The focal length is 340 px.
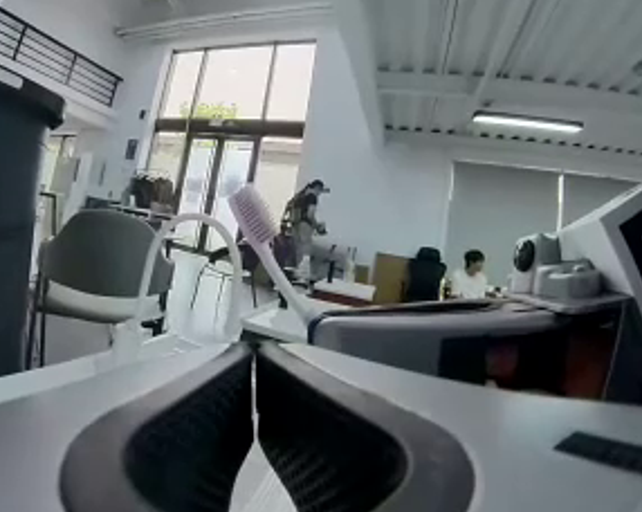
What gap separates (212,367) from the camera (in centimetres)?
9.4

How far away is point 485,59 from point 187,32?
563.9 centimetres

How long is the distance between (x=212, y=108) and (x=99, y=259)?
224.10 inches

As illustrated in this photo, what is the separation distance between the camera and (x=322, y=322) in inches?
6.88

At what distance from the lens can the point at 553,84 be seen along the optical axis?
297.7 centimetres

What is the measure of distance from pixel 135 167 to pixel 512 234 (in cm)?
670.9

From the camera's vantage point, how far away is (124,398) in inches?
2.75

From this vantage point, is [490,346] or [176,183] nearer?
[490,346]

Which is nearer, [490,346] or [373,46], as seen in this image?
[490,346]

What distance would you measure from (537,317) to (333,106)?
549.1 cm

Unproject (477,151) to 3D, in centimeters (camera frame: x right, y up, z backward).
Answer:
(240.1, 147.3, -488.6)

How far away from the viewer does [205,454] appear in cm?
8.4

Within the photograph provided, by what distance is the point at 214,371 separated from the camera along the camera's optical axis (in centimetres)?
9.2

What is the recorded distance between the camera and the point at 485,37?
2397mm

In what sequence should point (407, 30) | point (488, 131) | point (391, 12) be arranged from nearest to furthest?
point (391, 12), point (407, 30), point (488, 131)

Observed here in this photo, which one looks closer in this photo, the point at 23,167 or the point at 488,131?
the point at 23,167

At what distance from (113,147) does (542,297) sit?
7500 mm

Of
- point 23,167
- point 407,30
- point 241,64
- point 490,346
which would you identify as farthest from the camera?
point 241,64

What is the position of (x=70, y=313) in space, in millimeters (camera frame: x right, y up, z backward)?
(-841, -239, -990)

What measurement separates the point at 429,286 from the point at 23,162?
4877 millimetres

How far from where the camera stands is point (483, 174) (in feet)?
16.381

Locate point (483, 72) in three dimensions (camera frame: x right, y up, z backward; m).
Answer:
(1.706, 1.725, -3.005)

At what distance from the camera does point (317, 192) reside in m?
5.074
